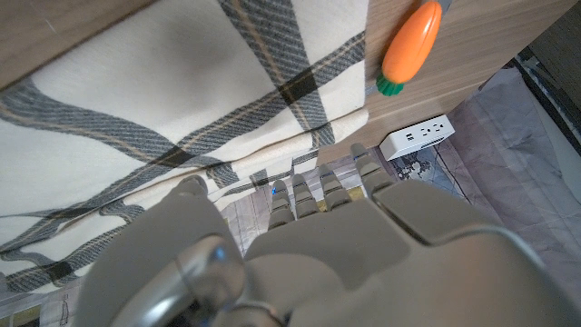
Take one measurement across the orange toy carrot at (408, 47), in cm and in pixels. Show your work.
Real span ≈ 3.4 cm
Opposite edges: (394, 37), (425, 58)
Apparent span = √((425 - 394)² + (58 - 37)²) = 37 px
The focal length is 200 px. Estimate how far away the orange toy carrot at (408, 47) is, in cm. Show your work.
Distance = focal length · real span / apparent span = 200 · 3.4 / 37 = 18.4 cm
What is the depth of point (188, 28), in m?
0.133
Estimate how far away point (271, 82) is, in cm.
19.9
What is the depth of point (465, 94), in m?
0.407
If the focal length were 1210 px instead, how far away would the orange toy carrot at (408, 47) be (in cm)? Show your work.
Distance = focal length · real span / apparent span = 1210 · 3.4 / 37 = 111.2 cm
